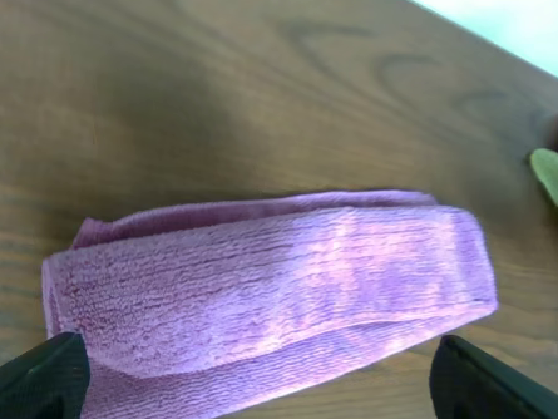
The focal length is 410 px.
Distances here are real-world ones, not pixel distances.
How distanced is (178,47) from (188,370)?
7.95 inches

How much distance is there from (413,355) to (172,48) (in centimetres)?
27.5

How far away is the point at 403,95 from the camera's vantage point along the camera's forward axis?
37.9 cm

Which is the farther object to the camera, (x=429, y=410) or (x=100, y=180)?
(x=429, y=410)

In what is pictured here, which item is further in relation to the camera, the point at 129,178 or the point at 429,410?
the point at 429,410

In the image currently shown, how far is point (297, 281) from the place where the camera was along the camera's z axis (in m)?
0.244

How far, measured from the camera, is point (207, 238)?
8.55 inches

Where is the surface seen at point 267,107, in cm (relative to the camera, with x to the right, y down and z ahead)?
(-0.9, -7.3, 29.3)

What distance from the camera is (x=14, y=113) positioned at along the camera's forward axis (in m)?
0.205

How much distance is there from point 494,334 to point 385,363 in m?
0.130

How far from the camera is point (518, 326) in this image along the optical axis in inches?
14.83

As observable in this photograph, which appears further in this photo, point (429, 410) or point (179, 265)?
point (429, 410)

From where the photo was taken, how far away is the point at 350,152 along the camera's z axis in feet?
1.063

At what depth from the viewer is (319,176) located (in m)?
0.301

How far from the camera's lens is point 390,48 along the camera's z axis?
388 millimetres

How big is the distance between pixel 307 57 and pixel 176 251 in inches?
8.00

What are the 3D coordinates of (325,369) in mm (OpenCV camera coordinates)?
(28, 98, 252)

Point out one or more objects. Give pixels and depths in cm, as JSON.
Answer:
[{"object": "cloth", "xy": [267, 291], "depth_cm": 23.0}]
